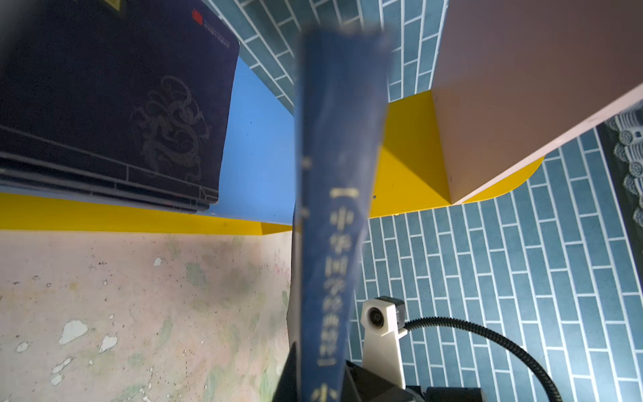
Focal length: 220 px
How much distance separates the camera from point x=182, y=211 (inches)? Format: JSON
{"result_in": 7.0}
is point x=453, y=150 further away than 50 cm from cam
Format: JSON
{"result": false}
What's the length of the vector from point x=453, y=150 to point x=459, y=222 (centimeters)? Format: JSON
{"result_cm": 45.4}
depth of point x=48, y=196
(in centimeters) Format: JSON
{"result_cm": 11.9}
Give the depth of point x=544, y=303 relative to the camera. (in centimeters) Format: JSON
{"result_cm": 60.4}
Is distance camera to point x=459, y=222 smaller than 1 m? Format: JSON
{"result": true}
